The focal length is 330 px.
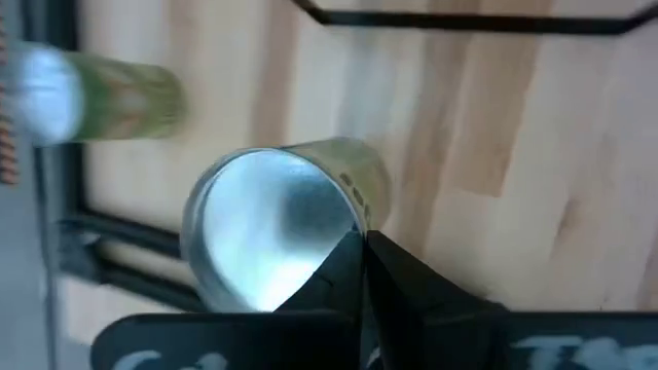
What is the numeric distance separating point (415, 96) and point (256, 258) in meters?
0.178

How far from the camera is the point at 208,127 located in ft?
1.002

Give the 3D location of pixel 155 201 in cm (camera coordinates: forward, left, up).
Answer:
(33.7, 17.9, -1.4)

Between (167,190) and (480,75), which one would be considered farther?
(167,190)

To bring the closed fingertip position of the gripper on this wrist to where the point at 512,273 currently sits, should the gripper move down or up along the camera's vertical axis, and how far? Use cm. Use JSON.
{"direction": "down", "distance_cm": 4.6}

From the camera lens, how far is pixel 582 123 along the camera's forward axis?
0.224 metres

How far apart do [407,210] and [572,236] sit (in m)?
0.118

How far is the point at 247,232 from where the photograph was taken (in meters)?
0.135

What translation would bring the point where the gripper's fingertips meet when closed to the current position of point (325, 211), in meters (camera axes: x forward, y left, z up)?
(0.020, 0.013, 0.010)

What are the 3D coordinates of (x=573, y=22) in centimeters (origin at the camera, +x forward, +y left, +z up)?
(21.6, -15.8, 10.9)

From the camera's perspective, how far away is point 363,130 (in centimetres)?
26.6

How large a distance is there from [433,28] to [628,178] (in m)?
0.168

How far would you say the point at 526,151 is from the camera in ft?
0.775

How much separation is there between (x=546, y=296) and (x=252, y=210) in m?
0.237

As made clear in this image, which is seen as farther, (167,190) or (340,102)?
(167,190)

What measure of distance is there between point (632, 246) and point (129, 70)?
15.46 inches

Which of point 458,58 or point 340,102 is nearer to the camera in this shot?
point 458,58

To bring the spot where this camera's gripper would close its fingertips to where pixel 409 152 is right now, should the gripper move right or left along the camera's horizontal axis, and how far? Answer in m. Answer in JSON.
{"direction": "right", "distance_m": 0.050}

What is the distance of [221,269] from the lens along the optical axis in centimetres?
13.5

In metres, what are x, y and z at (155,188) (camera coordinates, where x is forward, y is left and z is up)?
(0.334, 0.178, 0.000)

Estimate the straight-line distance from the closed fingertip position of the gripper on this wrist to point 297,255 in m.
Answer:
0.035

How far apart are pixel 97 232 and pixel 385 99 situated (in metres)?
0.324

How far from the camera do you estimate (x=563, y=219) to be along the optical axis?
23.7cm

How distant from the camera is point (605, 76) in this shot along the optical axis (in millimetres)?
216

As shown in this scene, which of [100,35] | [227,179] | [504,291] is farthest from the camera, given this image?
[100,35]

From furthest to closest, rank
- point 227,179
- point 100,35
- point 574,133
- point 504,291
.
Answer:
point 100,35
point 504,291
point 574,133
point 227,179

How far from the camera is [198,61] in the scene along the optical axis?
0.974 ft
